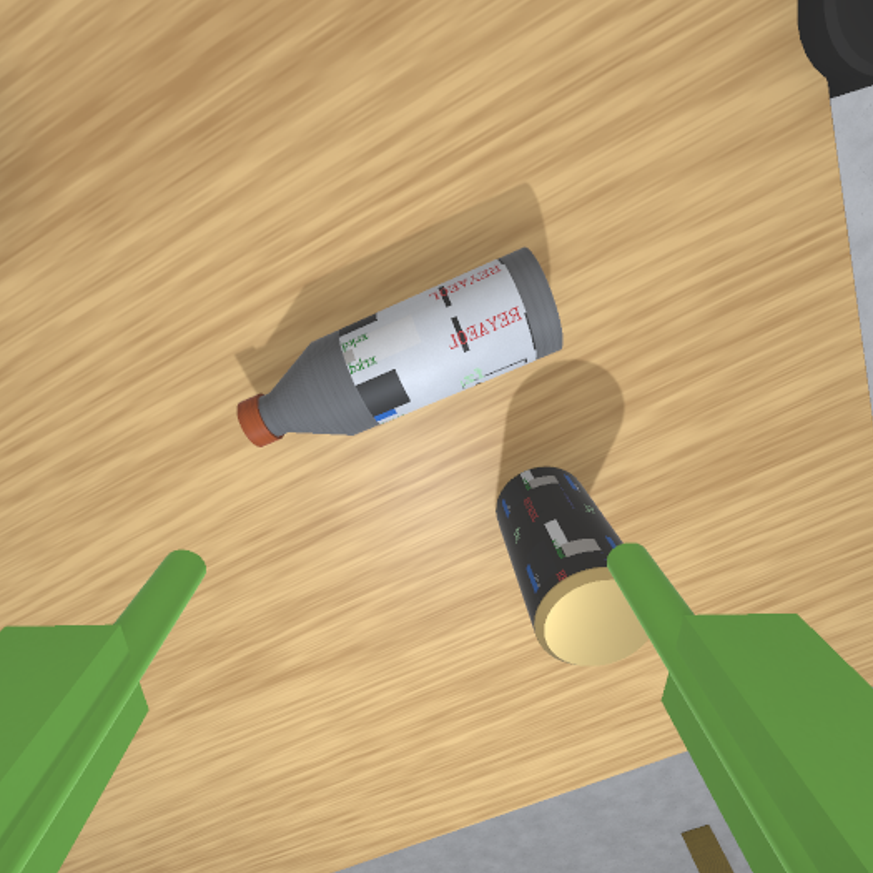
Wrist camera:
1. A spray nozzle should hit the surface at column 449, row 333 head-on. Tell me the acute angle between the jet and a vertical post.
18 deg
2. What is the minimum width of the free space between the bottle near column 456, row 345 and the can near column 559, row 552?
8.3 cm
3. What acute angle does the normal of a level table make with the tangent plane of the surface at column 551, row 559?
0 deg
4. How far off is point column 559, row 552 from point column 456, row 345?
12.2 cm
